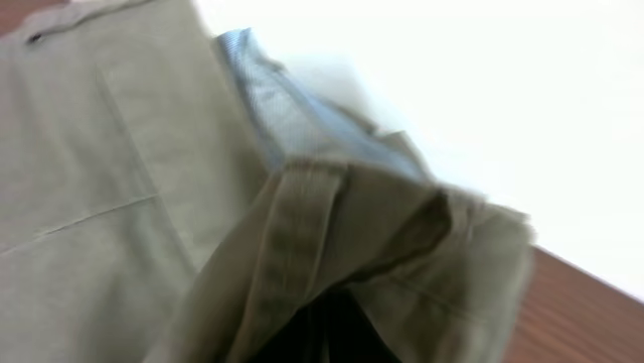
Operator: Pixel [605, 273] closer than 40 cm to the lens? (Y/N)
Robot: Y
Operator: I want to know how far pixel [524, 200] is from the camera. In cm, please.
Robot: About 19.9 cm
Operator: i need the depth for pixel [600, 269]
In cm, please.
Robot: About 21.1 cm
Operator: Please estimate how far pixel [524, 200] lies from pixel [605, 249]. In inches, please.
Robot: About 2.3 in
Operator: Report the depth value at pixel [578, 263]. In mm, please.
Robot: About 214 mm
